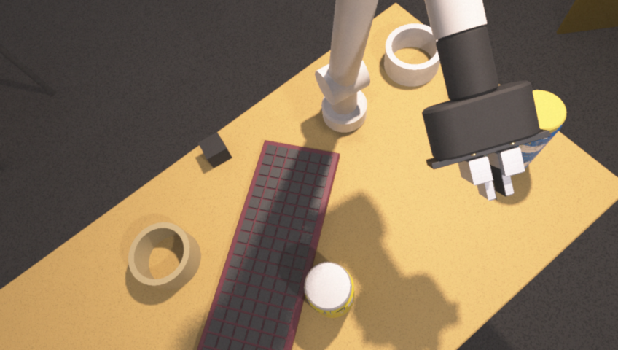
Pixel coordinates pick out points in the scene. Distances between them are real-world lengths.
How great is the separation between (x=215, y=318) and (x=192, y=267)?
82mm

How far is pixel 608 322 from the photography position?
1.300m

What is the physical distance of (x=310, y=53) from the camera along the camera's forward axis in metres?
1.824

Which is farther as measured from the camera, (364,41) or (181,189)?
(181,189)

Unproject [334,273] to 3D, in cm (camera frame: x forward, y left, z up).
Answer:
(53.6, -3.3, -12.4)

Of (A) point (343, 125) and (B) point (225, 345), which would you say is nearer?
(B) point (225, 345)

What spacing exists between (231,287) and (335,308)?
0.178m

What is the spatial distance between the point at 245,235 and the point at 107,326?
24.7 centimetres

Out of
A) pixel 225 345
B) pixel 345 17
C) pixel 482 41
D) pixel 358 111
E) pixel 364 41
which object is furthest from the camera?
pixel 358 111

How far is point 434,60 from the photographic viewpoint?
69.8 cm

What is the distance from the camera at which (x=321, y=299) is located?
20.70 inches

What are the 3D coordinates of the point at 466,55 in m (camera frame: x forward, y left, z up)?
(0.352, -0.131, 0.100)

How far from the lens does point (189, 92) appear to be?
5.961ft

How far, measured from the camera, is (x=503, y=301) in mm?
588

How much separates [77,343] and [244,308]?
0.261m

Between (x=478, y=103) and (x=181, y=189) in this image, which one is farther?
(x=181, y=189)

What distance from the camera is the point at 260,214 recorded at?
0.660 meters

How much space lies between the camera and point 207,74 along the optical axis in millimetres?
1842

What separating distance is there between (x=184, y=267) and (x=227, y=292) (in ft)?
0.237

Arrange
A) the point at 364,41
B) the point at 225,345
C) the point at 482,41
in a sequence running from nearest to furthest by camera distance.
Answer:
the point at 482,41 < the point at 364,41 < the point at 225,345

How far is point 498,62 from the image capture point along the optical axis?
5.585 ft

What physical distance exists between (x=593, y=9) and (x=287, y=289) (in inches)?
66.28

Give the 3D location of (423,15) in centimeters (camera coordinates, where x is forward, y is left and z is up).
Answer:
(183.5, -49.4, 68.9)
